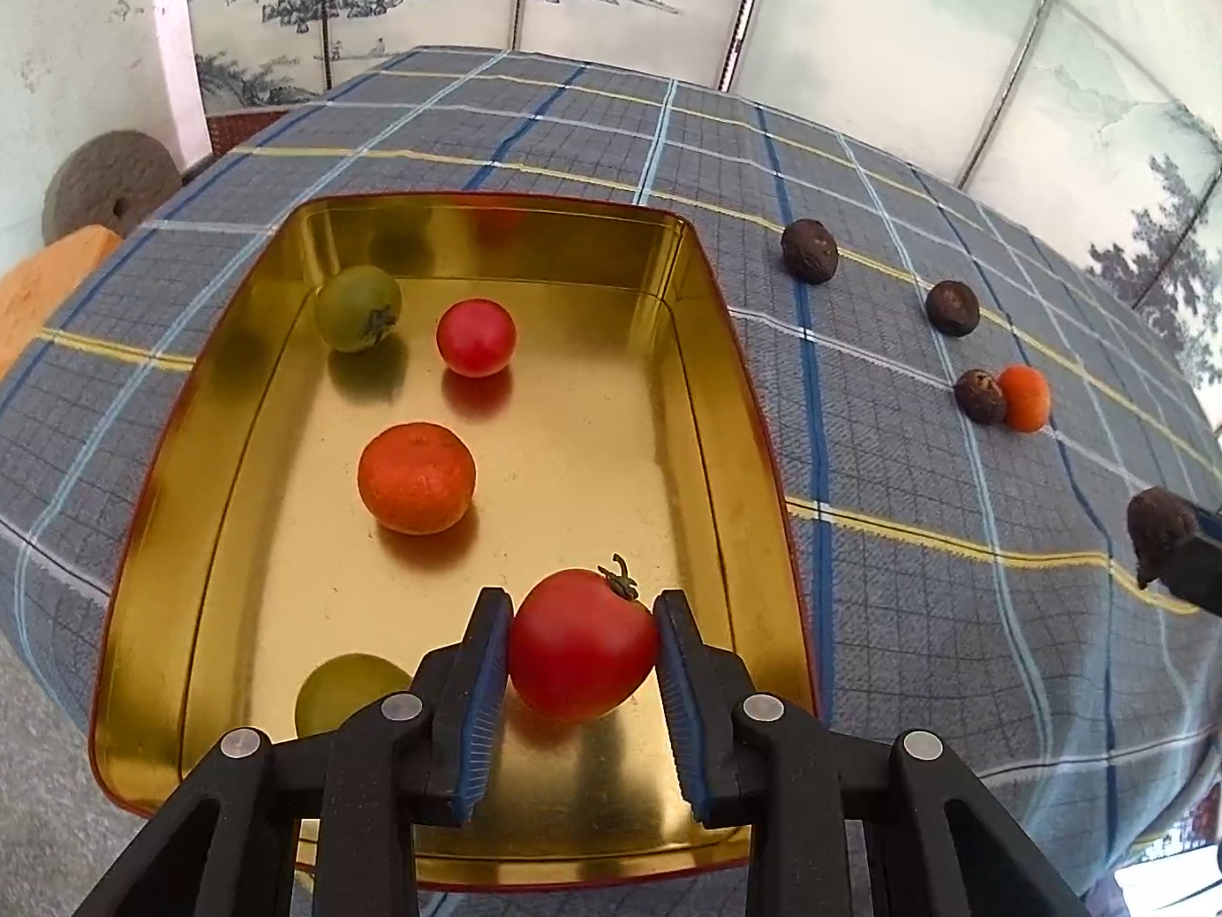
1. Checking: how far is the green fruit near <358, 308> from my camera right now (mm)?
Looks like 190 mm.
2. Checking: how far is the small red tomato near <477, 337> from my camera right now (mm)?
Looks like 193 mm.
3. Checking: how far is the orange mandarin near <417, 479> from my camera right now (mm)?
Looks like 151 mm.
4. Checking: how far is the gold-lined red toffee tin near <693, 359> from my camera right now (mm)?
Looks like 210 mm.
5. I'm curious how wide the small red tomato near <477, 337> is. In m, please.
Probably around 0.030 m.
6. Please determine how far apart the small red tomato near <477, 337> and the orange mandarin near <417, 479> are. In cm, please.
Best guess: 6.6 cm.
